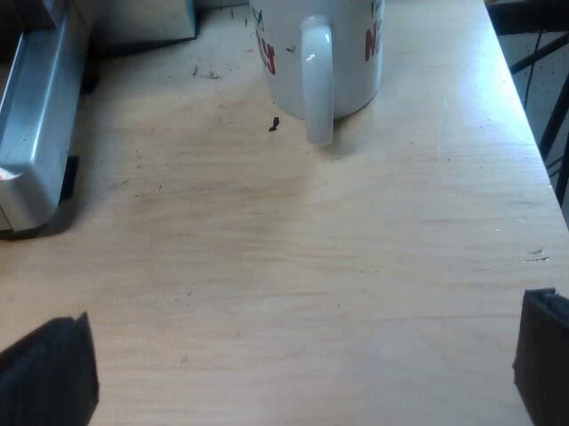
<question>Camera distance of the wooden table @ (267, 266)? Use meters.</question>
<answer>About 0.317 m.</answer>
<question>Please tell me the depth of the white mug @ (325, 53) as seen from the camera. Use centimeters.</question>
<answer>Roughly 29.5 cm from the viewpoint.</answer>
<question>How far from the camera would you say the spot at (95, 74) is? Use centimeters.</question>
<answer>Roughly 42.5 cm from the viewpoint.</answer>
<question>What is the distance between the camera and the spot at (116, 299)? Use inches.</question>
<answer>It's about 12.4 in away.</answer>
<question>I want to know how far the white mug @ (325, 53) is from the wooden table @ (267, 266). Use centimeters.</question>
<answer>The distance is about 12.4 cm.</answer>
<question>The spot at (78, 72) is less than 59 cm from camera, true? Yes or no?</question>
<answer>yes</answer>
